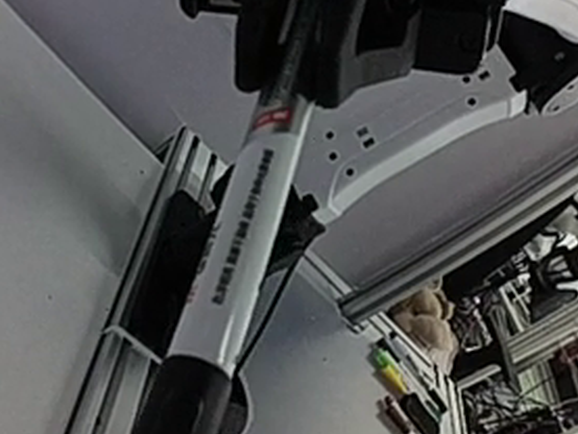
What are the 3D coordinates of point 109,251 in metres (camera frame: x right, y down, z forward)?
(-0.153, 0.031, 0.598)

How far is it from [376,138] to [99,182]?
0.260 meters

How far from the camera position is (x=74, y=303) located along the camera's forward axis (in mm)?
529

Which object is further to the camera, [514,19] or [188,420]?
[514,19]

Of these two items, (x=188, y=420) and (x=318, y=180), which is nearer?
(x=188, y=420)

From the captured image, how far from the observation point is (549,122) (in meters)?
0.742

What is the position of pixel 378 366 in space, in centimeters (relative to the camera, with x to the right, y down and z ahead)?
(11.3, 18.9, 88.3)

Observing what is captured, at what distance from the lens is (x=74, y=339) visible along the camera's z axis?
50.9 centimetres

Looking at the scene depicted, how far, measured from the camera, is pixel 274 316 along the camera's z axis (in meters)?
0.749

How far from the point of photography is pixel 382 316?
977 mm

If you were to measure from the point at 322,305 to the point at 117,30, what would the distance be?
39.7cm

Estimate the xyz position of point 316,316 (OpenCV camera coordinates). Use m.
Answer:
(0.032, 0.115, 0.821)

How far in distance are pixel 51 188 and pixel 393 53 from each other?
456 millimetres

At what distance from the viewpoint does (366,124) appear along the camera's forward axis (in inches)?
21.54

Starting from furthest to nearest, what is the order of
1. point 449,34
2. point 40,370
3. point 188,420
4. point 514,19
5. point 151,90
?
1. point 151,90
2. point 514,19
3. point 40,370
4. point 449,34
5. point 188,420

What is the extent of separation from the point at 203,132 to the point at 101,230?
0.207 m

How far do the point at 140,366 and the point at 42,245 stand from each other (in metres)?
0.121

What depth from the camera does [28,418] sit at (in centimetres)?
43.3

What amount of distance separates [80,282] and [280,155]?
18.13 inches

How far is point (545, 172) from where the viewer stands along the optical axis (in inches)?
30.50

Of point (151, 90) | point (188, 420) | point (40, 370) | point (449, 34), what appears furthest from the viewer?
point (151, 90)

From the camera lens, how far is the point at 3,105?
0.574m

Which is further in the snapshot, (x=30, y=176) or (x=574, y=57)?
(x=30, y=176)
